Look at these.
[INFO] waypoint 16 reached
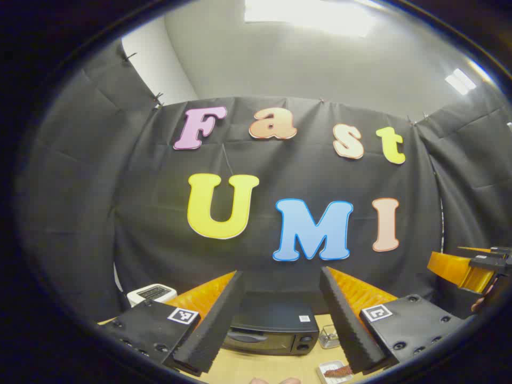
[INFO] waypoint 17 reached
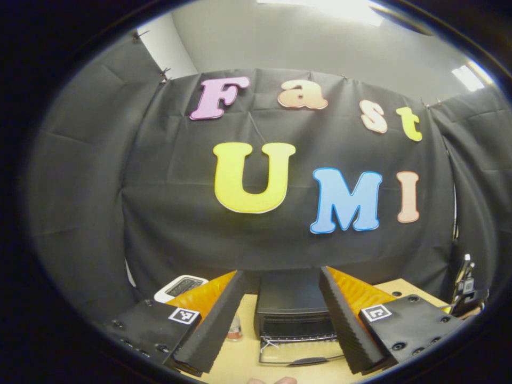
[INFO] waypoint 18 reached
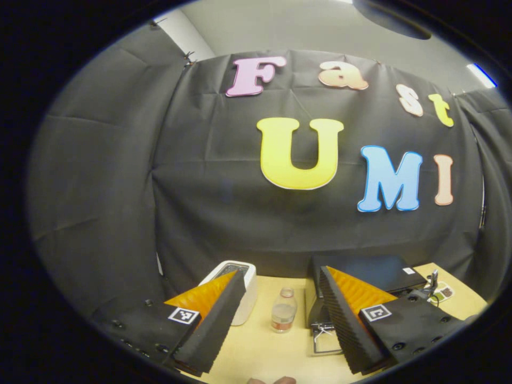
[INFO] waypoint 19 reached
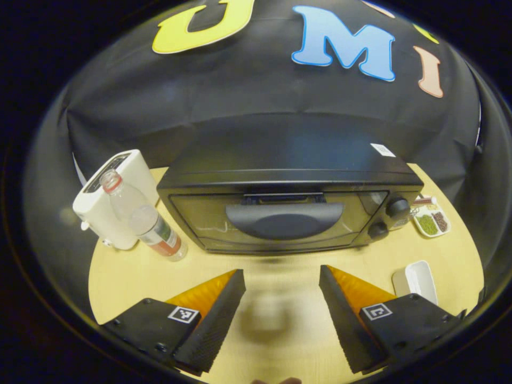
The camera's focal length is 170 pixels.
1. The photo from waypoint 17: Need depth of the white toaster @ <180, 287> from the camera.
465 mm
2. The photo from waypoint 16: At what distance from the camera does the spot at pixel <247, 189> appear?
773 mm
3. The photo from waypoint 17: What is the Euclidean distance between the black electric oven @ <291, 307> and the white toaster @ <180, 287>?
379 mm
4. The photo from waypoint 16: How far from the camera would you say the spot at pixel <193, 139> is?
881 mm
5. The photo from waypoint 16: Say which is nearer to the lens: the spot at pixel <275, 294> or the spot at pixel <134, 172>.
The spot at pixel <275, 294>
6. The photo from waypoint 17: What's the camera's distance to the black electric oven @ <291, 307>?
344 mm
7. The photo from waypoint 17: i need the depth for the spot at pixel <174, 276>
726 mm
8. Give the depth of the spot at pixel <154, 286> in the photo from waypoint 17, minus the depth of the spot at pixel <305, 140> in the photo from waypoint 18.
101 mm
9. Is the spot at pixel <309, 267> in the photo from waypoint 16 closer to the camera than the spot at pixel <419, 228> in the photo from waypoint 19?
No
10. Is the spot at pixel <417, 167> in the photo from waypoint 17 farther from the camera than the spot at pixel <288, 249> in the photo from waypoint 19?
Yes
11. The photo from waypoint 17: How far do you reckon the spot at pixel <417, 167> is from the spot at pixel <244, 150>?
977 mm
